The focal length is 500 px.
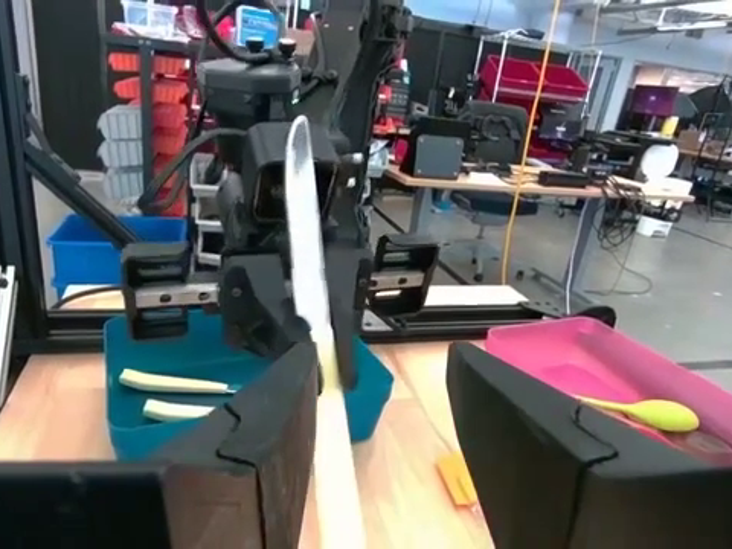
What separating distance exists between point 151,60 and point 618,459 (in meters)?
2.531

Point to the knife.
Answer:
[307, 243]

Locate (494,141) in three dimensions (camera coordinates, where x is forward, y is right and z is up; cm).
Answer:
(289.1, 73.1, 76.3)

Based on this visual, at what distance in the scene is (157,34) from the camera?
2228mm

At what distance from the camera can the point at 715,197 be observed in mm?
5551

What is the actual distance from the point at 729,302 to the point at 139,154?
3878 mm

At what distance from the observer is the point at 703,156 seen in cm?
530.8

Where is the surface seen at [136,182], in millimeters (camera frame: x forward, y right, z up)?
(2449, -1172, 471)

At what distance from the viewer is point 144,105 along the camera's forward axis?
225.0 cm

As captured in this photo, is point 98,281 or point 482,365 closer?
point 482,365

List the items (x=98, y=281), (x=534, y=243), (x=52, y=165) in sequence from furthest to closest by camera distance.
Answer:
(x=534, y=243)
(x=98, y=281)
(x=52, y=165)

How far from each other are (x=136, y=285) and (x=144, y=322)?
2.5 cm

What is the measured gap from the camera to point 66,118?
11.876ft

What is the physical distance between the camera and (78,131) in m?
3.653

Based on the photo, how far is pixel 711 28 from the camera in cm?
504.9

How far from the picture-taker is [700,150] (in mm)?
5273

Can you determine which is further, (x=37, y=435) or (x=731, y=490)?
(x=37, y=435)

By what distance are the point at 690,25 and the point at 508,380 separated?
632.1 cm
